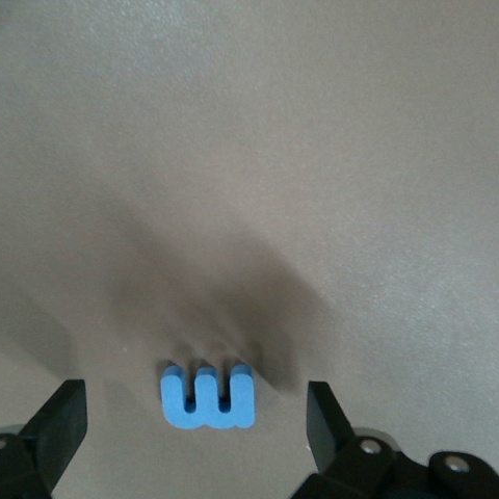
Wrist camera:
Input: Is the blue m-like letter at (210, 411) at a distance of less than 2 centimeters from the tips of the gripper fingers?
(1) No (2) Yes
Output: (2)
